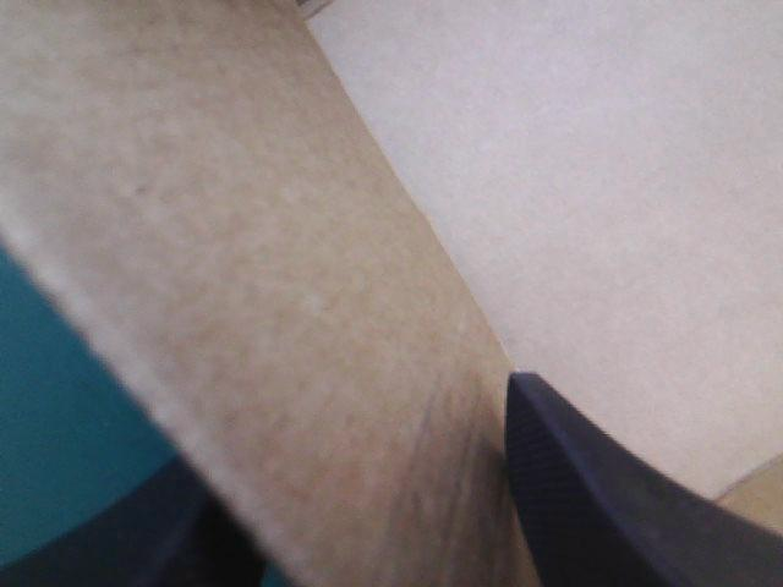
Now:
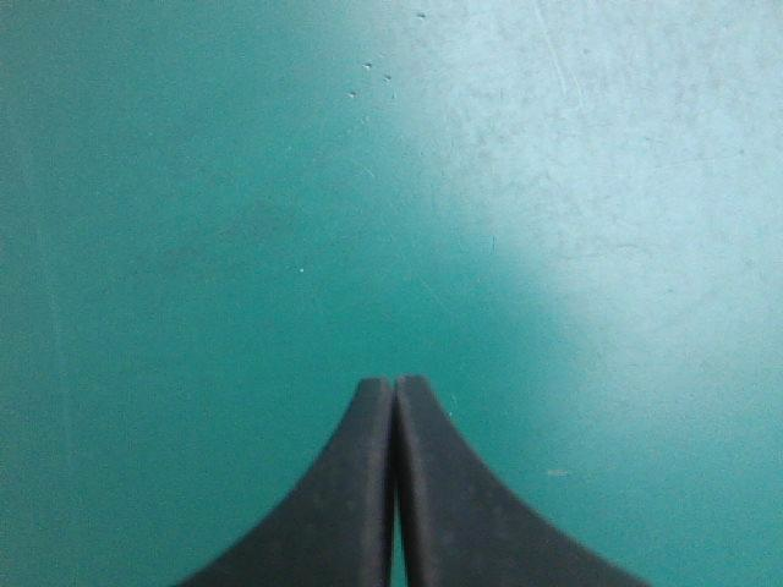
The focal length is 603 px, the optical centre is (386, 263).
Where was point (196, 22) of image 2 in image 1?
out of view
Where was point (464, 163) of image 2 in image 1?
out of view
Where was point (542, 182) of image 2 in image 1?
out of view
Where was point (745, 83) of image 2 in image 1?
out of view
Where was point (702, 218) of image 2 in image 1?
out of view
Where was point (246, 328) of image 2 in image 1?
out of view
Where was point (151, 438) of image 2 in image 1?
out of view
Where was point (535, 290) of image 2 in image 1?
out of view
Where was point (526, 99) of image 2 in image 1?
out of view
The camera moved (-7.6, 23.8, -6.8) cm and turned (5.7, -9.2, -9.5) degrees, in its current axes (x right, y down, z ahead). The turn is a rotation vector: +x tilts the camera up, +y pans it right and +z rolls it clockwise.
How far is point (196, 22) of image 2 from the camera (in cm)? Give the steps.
In image 1: out of view, so can't triangulate
Depth by eye ≈ 27.5 cm
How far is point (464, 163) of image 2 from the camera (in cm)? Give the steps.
In image 1: out of view, so can't triangulate
Depth by eye ≈ 25.5 cm
